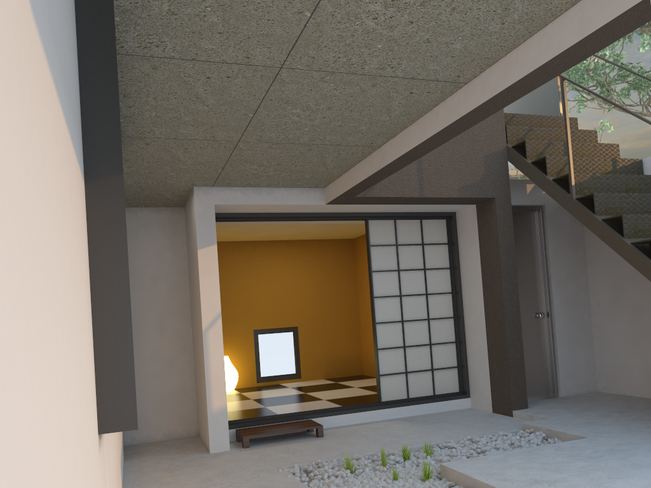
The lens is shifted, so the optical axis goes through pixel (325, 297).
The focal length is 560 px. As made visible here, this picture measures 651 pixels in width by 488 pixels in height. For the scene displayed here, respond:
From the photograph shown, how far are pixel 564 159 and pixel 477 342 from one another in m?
1.90

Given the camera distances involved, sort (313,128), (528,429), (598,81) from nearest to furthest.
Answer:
(313,128) → (528,429) → (598,81)

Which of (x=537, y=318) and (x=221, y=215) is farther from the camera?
(x=537, y=318)

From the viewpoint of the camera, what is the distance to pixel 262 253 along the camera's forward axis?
8034mm

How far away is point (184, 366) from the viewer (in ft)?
17.4

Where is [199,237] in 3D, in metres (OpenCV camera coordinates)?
(-1.04, -0.49, 4.62)

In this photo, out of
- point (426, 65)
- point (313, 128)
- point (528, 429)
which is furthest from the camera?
point (528, 429)

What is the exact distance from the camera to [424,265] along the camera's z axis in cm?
581

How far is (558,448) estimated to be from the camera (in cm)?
374

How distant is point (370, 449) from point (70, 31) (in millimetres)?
3576

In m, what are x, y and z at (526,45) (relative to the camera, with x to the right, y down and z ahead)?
(0.88, -1.10, 2.46)

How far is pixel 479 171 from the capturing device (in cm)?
519

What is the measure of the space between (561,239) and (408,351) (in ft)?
6.54

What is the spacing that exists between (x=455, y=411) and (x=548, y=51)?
398 centimetres

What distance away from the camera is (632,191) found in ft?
15.9

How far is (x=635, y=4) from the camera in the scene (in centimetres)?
194

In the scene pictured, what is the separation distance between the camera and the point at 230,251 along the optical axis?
310 inches

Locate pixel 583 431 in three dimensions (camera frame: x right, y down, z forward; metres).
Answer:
(1.92, 1.00, 4.17)

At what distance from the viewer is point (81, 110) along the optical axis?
1600 millimetres

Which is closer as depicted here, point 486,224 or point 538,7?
point 538,7

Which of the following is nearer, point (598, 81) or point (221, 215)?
point (221, 215)

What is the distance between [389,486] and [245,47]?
8.34 feet

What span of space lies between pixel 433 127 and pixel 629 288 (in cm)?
335
